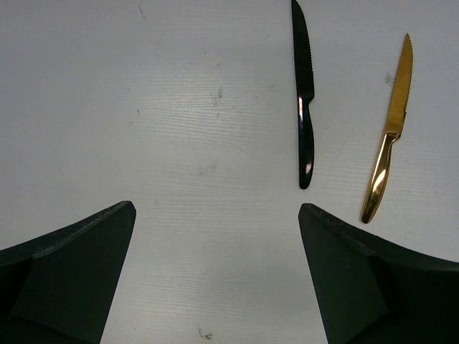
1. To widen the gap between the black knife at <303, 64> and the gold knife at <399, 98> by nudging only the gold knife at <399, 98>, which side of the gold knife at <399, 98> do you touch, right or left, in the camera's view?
Left
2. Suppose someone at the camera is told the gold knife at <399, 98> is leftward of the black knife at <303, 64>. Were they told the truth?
No
